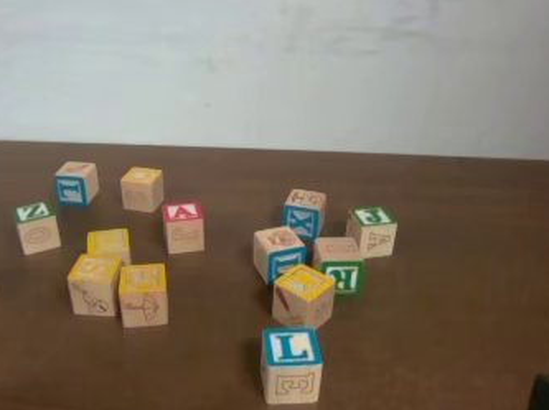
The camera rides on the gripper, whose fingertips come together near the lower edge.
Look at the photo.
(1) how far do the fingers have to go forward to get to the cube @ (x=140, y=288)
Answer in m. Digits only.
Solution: 0.228
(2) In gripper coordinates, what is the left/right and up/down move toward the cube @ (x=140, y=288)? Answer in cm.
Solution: left: 5.6, down: 12.3
